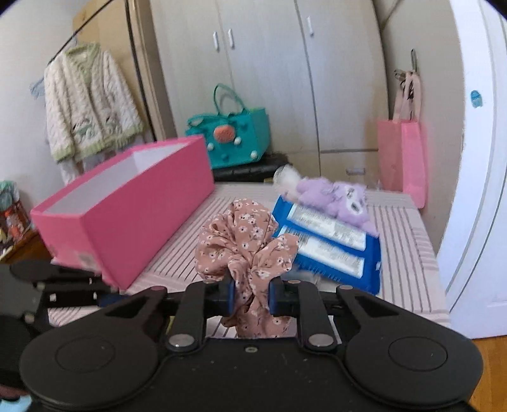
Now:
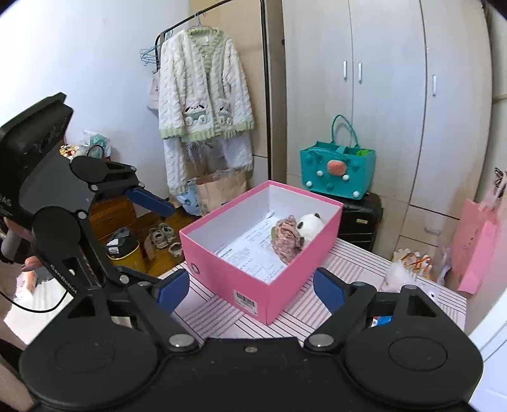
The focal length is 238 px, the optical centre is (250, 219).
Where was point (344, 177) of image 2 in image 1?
[236, 142]
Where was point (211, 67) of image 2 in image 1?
[91, 80]
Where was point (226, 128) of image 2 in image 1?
[116, 137]
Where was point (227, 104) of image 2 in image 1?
[112, 113]
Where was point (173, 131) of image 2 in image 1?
[63, 152]
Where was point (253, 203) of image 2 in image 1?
[117, 175]
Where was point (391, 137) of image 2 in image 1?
[277, 90]
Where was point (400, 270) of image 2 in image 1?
[292, 174]
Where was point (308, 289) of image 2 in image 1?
[179, 238]
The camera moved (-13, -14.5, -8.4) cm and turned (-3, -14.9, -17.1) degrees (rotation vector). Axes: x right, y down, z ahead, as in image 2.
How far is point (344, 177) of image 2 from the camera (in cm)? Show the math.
In image 1: (236, 142)
Lens distortion: too large to triangulate
Depth: about 95.1 cm
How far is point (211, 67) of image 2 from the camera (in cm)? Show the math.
In image 1: (91, 80)
Lens distortion: too large to triangulate
Depth: about 109.1 cm
